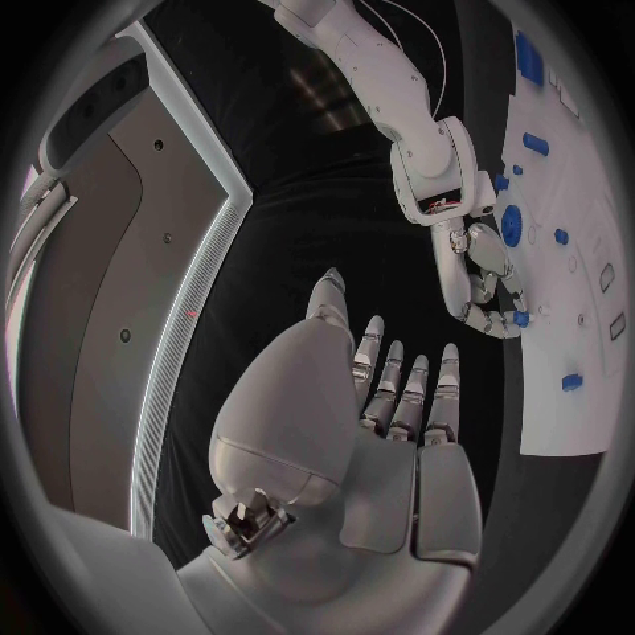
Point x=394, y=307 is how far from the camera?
Around 55.3 centimeters.
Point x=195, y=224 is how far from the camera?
Around 108.8 centimeters.
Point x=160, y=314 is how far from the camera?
Around 95.1 centimeters.
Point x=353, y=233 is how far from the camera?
Around 72.3 centimeters.
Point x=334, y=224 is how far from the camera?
Around 79.2 centimeters.
